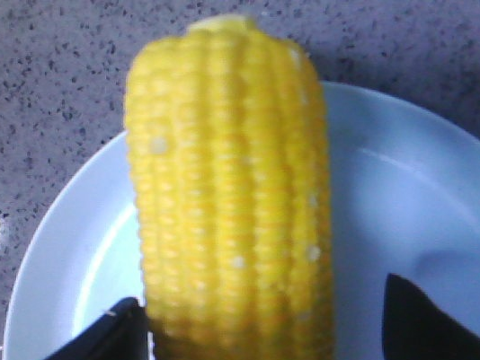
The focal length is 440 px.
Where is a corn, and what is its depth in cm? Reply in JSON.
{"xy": [225, 121], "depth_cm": 9.5}
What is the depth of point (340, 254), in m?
0.147
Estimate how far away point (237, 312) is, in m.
0.100
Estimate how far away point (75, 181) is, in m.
0.150
